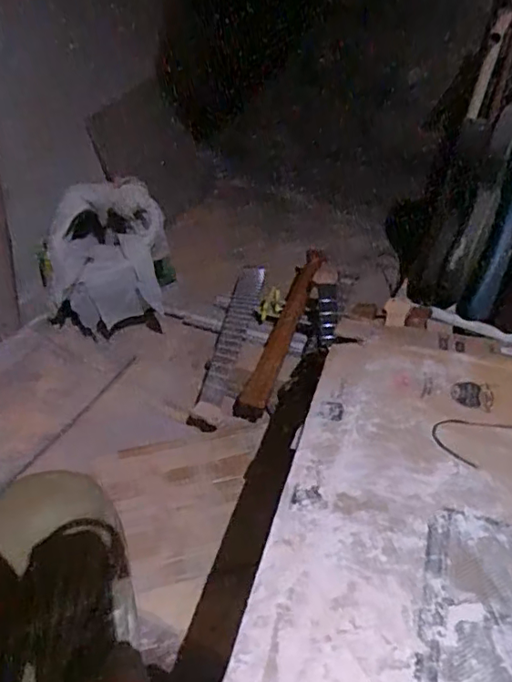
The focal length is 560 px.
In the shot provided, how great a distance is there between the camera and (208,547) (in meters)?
1.050

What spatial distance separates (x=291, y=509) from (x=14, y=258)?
0.951 m

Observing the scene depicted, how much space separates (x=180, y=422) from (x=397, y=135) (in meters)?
0.889

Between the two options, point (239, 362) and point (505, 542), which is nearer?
point (505, 542)

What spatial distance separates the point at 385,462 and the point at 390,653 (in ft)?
0.801

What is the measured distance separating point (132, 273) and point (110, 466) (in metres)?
0.464

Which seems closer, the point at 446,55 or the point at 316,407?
the point at 316,407

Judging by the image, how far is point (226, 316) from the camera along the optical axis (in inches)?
55.52

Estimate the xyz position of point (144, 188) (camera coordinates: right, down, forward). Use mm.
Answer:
(-257, -343, 1317)

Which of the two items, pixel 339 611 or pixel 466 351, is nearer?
pixel 339 611

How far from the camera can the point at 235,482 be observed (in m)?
1.148

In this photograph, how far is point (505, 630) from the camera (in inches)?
22.84

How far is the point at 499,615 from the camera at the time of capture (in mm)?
592

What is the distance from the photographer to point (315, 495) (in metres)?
0.701

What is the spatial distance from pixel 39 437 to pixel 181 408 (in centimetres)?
32.1

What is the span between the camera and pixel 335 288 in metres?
1.388

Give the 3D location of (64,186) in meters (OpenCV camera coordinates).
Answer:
(-0.442, -0.352, 1.318)

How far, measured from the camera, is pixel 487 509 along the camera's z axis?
68.7cm

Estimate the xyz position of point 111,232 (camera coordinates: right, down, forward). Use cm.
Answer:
(-34.4, -25.3, 135.2)

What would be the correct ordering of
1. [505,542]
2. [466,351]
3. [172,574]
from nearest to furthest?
[505,542], [466,351], [172,574]

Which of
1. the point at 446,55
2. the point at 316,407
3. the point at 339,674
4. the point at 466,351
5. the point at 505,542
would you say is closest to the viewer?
the point at 339,674

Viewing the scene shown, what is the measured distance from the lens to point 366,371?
0.863 meters

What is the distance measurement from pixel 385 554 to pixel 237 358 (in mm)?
745
